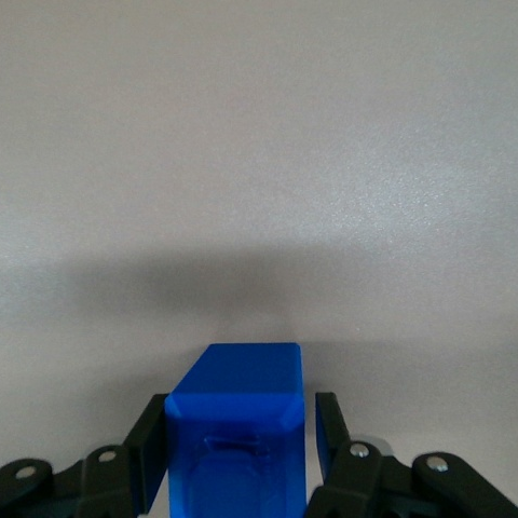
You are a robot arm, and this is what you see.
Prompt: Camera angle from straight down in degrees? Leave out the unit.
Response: 5

